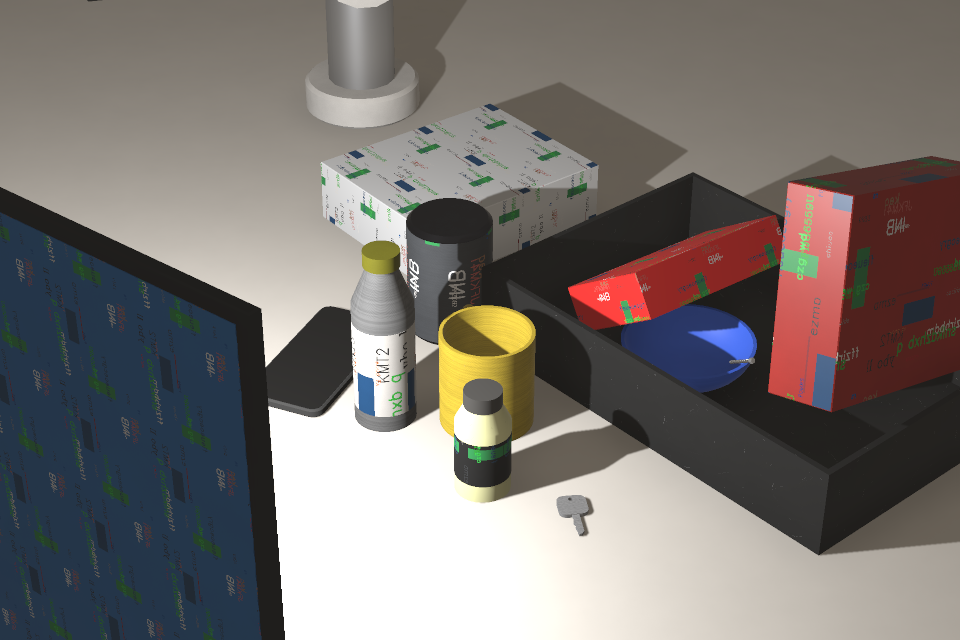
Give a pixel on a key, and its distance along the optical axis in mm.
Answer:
(573, 509), 1413 mm

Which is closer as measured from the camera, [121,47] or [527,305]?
[527,305]

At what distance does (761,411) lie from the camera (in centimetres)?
152.2

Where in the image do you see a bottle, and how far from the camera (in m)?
(383, 342), 1.454 m

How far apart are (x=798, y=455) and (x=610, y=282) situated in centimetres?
25.4

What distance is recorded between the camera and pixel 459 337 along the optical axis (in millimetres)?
1510

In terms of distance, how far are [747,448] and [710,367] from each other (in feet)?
0.608

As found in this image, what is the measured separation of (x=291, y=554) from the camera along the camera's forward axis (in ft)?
4.505

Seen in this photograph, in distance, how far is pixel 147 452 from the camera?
93.3 centimetres

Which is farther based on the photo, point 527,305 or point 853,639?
point 527,305

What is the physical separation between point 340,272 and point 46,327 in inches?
30.47

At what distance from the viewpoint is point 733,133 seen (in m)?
1.946

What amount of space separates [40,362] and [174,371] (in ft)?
0.366

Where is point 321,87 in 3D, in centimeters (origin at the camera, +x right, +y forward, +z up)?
(-16.7, 195.6, 24.5)

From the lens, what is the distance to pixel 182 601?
975mm

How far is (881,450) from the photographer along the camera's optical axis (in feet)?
4.498

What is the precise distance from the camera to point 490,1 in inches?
88.01

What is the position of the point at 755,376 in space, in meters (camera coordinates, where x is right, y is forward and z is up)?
(0.233, 1.564, -0.048)

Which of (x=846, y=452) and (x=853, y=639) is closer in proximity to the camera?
(x=853, y=639)
